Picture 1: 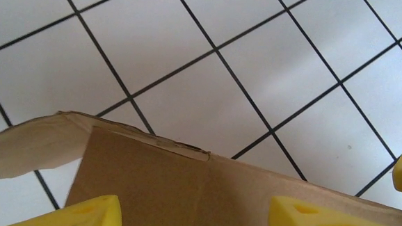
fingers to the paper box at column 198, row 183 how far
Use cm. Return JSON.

{"result_cm": 1.1}

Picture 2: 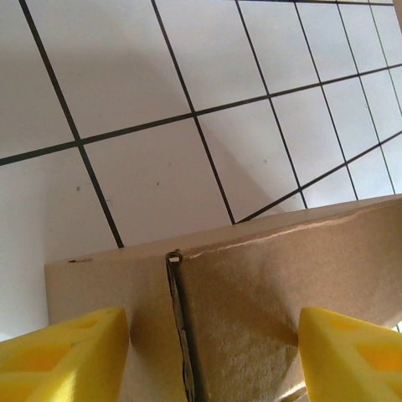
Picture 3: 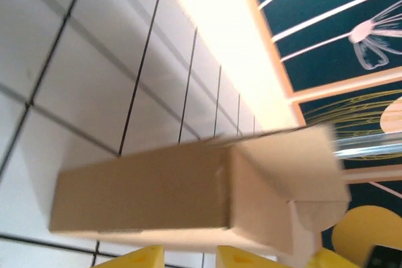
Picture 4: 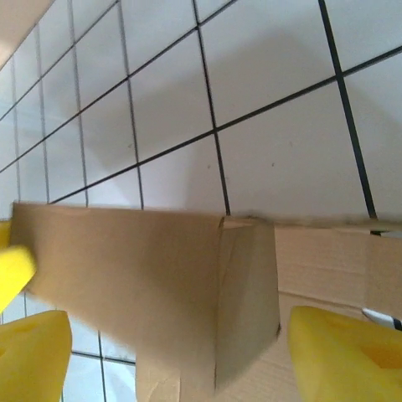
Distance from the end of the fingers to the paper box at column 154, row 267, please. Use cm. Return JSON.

{"result_cm": 1.9}

